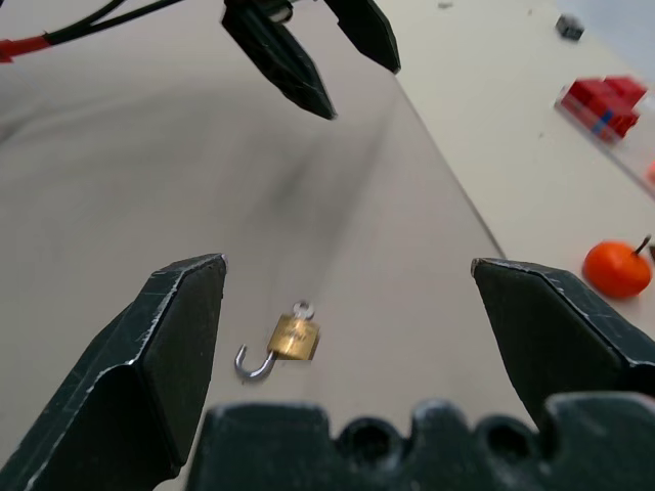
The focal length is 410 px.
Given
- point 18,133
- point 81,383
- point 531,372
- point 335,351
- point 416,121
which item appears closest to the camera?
point 81,383

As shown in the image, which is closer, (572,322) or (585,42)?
(572,322)

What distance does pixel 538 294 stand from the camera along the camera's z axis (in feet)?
0.25

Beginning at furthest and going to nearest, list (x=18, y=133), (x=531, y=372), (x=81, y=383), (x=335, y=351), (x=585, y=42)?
(x=585, y=42)
(x=18, y=133)
(x=335, y=351)
(x=531, y=372)
(x=81, y=383)

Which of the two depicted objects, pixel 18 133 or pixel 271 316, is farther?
pixel 18 133

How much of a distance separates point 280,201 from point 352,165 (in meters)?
0.07

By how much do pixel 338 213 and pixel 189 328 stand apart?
218 mm

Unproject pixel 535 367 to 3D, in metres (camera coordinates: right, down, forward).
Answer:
(0.041, 0.024, 0.078)

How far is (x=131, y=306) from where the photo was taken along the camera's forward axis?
0.224 ft

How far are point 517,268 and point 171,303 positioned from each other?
0.07 metres

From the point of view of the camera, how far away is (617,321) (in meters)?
0.07

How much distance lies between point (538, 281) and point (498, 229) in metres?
0.24

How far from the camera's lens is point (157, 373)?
61mm

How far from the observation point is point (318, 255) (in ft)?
0.85

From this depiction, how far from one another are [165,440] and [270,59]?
7.94 inches

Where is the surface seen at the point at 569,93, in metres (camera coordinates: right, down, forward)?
(0.279, -0.171, 0.458)

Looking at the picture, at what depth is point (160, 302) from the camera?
69 mm

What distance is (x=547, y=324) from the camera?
0.07 meters

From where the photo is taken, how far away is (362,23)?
0.28m

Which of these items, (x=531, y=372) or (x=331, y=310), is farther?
(x=331, y=310)

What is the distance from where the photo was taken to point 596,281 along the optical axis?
0.28 m

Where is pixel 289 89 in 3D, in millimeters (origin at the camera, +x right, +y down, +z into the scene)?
(-19, -88, 231)

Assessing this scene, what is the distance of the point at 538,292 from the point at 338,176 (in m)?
0.24
